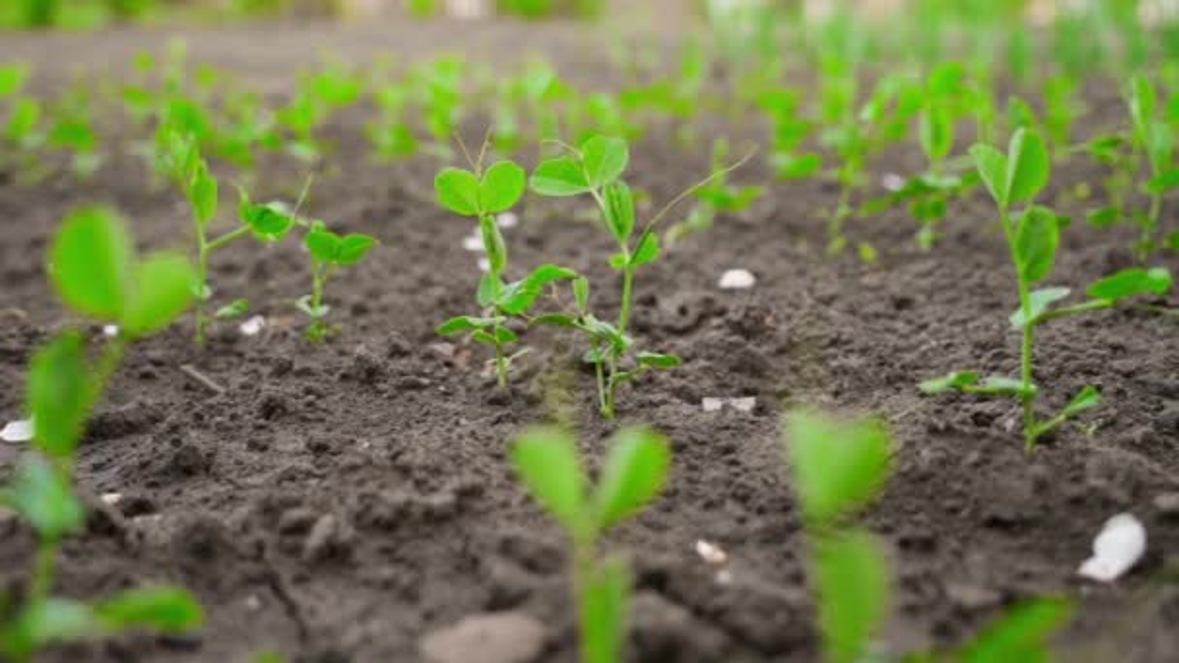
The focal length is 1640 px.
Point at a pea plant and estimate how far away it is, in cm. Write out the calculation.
Position in the image: (1034, 270)
Edge pixels: (1026, 130), (1046, 433)
Apparent size = sqrt((1046 - 1026)^2 + (433 - 130)^2) = 304 px
Real size: about 8.1 cm
Depth = focal length * real size / apparent size = 1640 * 8.1 / 304 = 43.7 cm
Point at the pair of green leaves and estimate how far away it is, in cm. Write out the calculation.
Position in the image: (1100, 293)
Edge pixels: (1011, 316), (1170, 276)
Apparent size = sqrt((1170 - 1011)^2 + (316 - 276)^2) = 164 px
Real size: about 4.2 cm
Depth = focal length * real size / apparent size = 1640 * 4.2 / 164 = 42.0 cm
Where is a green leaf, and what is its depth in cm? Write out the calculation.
Position in the image: (59, 394)
Edge pixels: (57, 456), (63, 334)
Apparent size = sqrt((63 - 57)^2 + (456 - 334)^2) = 122 px
Real size: about 2.7 cm
Depth = focal length * real size / apparent size = 1640 * 2.7 / 122 = 36.3 cm
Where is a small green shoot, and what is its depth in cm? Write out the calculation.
Position in the image: (493, 284)
Edge pixels: (485, 146), (507, 384)
Apparent size = sqrt((507 - 485)^2 + (384 - 146)^2) = 239 px
Real size: about 7.2 cm
Depth = focal length * real size / apparent size = 1640 * 7.2 / 239 = 49.4 cm
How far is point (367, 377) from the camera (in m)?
0.545
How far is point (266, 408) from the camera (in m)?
0.520
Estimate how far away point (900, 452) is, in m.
0.459
